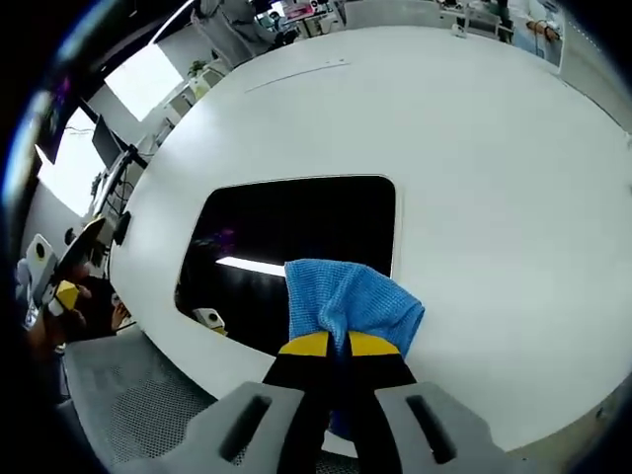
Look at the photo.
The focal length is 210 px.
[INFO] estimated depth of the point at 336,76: 11.7 in
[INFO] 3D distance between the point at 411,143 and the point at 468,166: 2.5 in
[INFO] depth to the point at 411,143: 7.2 in
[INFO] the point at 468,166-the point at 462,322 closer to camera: The point at 462,322
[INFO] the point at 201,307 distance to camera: 6.9 in
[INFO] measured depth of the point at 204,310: 6.8 in
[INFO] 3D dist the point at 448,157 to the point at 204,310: 11.1 in
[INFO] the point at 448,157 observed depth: 6.4 in
